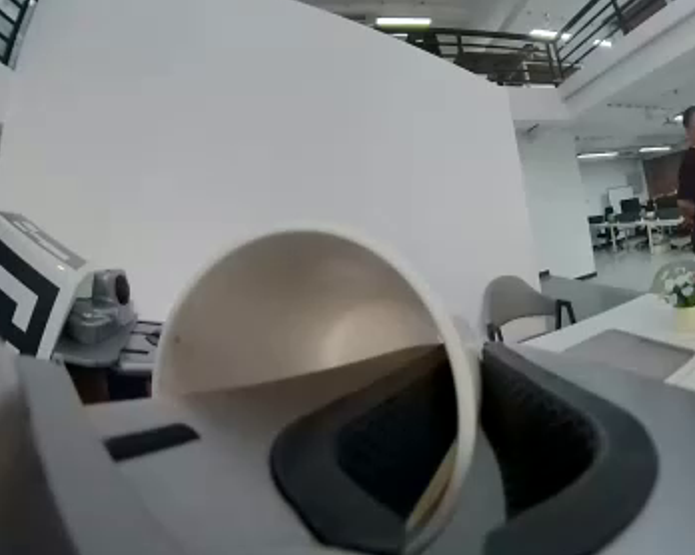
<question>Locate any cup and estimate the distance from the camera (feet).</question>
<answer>(x=312, y=326), 0.5 feet</answer>
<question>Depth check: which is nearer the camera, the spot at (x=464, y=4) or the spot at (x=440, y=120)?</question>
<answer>The spot at (x=440, y=120)</answer>
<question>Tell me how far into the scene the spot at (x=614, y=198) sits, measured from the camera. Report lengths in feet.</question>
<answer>Around 14.0 feet</answer>
